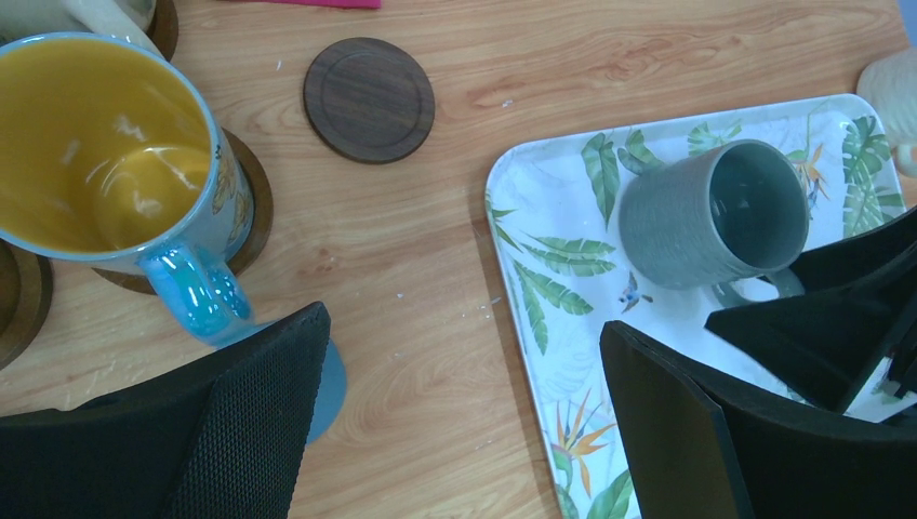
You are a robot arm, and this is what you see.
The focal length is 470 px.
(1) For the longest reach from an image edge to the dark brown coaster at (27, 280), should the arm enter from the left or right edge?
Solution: Right.
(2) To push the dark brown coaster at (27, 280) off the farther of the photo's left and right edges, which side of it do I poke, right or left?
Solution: Left.
